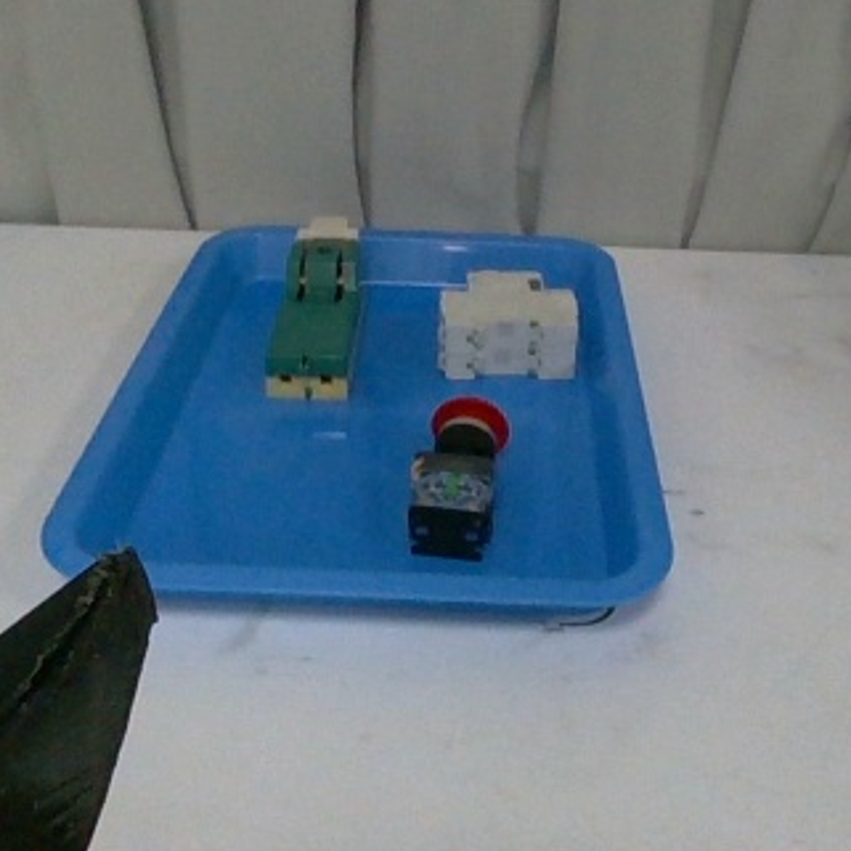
the blue tray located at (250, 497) left-right relation to gripper - left
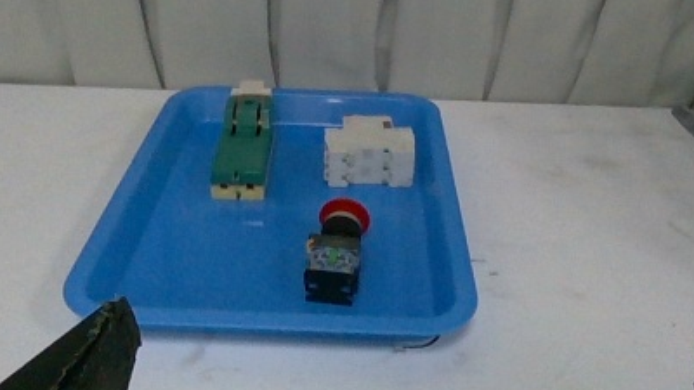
the blue tray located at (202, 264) left-right relation to gripper - left
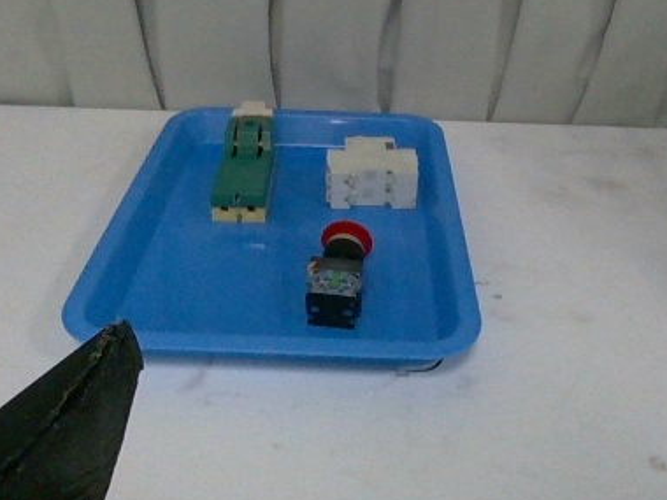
the blue tray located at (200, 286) left-right relation to gripper - left
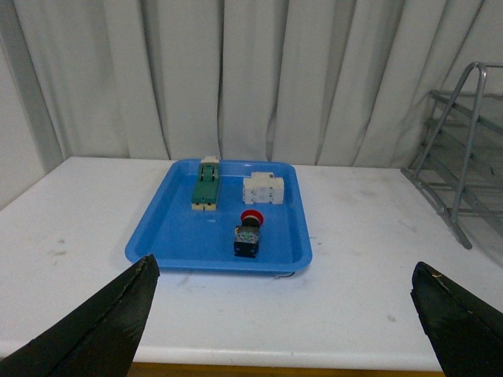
the blue tray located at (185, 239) left-right relation to gripper - left
